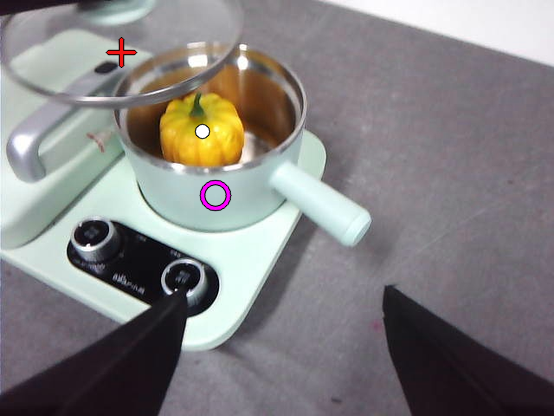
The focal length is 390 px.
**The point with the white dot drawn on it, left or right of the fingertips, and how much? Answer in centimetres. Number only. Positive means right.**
-7.3

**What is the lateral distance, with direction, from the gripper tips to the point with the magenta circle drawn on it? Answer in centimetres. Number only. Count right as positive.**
-5.3

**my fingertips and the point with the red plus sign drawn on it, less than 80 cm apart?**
Yes.

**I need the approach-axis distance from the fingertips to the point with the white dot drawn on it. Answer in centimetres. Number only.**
24.5

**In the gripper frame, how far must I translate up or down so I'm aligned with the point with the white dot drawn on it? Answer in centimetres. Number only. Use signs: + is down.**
-0.9

